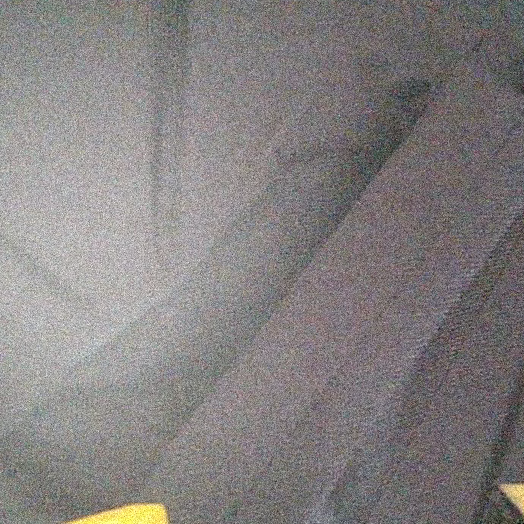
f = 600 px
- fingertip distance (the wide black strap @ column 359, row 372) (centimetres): 5.6
